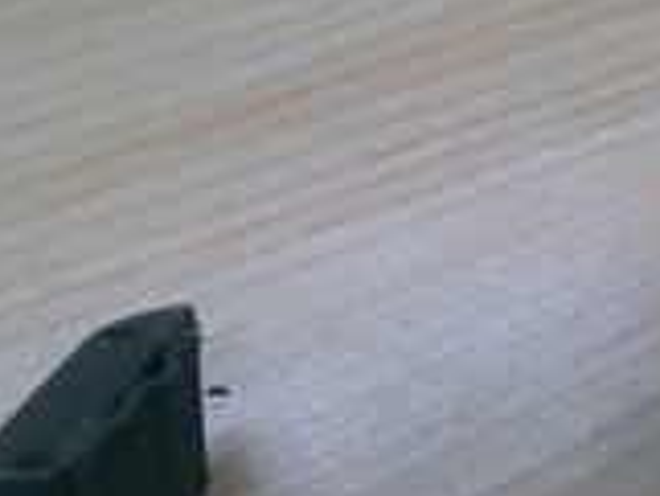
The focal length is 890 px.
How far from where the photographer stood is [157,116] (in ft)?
0.444

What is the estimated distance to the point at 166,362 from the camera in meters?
0.080

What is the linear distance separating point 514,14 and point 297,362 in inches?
2.80

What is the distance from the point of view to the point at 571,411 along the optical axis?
10.5 centimetres

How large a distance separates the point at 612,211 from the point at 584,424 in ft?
0.109

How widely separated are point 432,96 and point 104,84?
0.164 ft

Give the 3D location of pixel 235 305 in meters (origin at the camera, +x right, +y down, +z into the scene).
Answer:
(-0.012, 0.008, 0.116)

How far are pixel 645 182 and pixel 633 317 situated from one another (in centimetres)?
2.3

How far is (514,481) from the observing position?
0.101m

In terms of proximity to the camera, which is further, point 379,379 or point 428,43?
point 428,43

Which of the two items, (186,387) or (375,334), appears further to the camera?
(375,334)

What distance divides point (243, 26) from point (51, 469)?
0.099 metres

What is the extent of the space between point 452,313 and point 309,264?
0.067ft

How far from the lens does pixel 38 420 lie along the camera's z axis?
0.224ft

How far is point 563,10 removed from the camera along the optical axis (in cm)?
14.6

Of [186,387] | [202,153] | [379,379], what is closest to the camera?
[186,387]

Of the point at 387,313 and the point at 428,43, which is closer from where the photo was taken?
the point at 387,313

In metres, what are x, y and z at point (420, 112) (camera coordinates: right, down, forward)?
(0.014, -0.020, 0.134)

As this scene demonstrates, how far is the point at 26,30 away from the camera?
14.7 cm

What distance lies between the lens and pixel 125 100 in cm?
13.7

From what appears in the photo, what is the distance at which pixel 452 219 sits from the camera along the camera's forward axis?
12.3 centimetres

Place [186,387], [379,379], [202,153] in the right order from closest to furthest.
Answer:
[186,387], [379,379], [202,153]

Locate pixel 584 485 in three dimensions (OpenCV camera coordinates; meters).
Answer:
(0.030, 0.028, 0.100)
